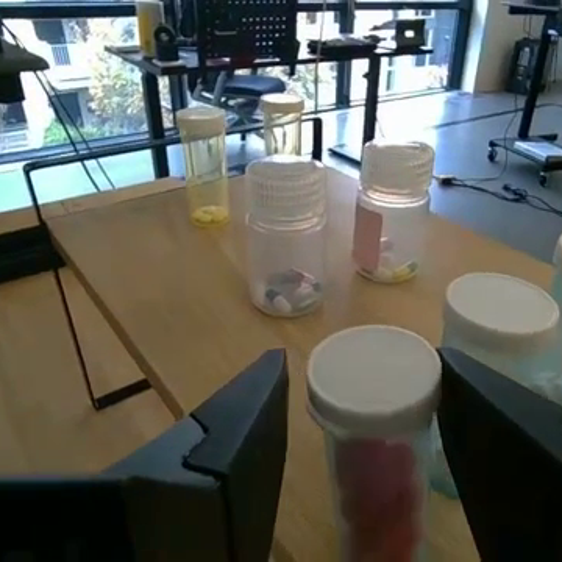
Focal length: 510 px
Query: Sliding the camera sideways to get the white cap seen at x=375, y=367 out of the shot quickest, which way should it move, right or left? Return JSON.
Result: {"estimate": "left"}
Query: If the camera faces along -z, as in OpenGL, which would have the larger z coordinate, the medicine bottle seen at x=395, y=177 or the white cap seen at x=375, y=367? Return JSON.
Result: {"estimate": "the white cap"}
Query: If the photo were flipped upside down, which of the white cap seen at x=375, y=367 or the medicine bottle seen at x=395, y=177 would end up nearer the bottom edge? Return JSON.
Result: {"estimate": "the medicine bottle"}
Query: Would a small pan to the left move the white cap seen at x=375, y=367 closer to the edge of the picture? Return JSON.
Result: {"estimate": "yes"}
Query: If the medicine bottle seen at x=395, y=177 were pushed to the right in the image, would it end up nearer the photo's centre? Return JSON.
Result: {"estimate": "no"}
